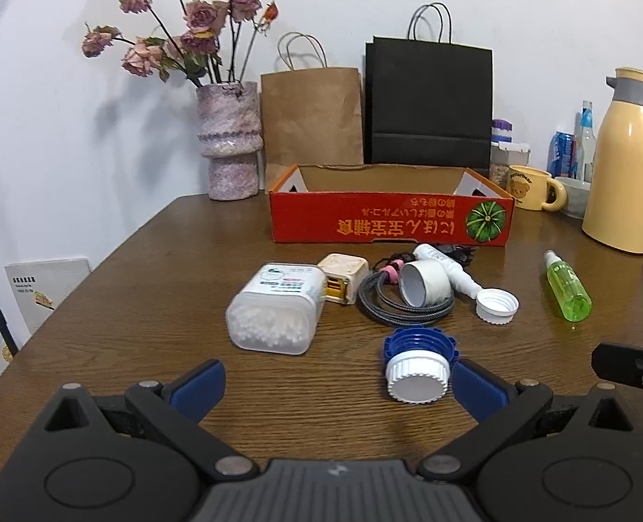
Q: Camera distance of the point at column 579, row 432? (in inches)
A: About 2.2 inches from the camera.
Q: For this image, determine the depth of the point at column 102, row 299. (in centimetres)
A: Roughly 35.6 centimetres.
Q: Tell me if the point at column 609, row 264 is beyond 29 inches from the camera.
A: No
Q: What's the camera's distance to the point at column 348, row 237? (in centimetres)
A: It's 47.0 centimetres away.
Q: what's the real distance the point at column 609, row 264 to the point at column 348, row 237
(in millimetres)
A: ~397 millimetres
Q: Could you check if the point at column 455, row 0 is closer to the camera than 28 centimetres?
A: No
